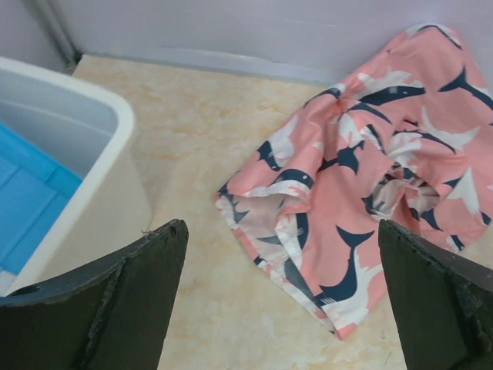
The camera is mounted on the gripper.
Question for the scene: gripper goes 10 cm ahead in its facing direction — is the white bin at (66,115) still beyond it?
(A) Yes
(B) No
(A)

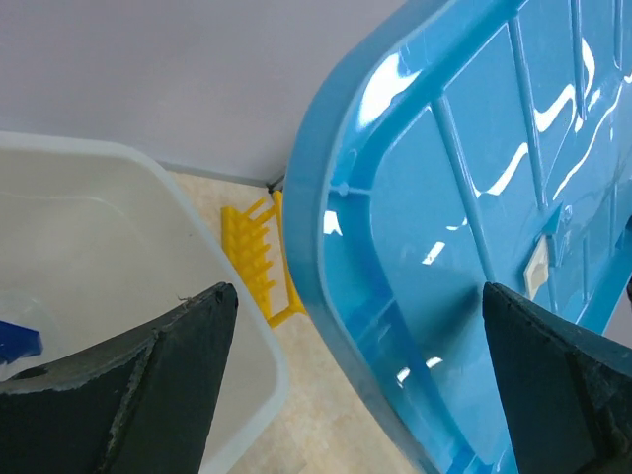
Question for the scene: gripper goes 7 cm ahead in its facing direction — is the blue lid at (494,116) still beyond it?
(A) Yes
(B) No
(B)

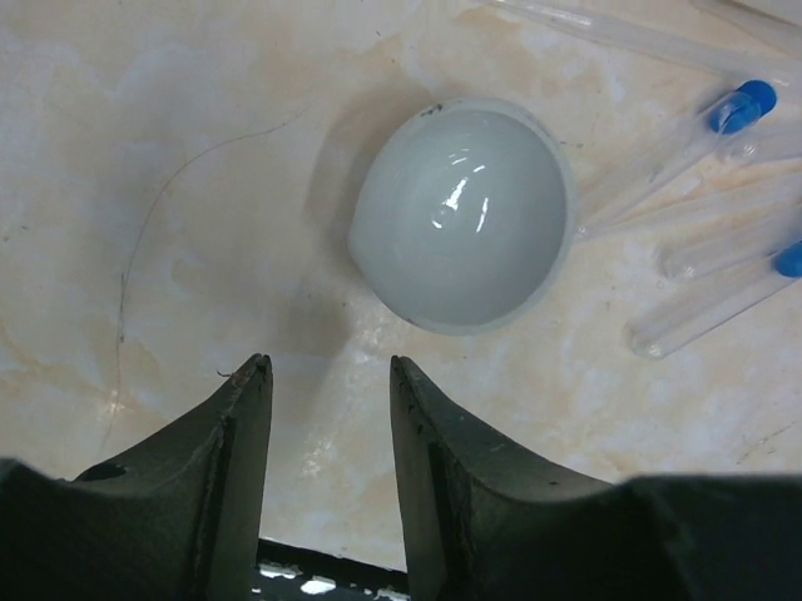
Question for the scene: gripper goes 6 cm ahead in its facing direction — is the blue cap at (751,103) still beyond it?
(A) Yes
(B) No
(A)

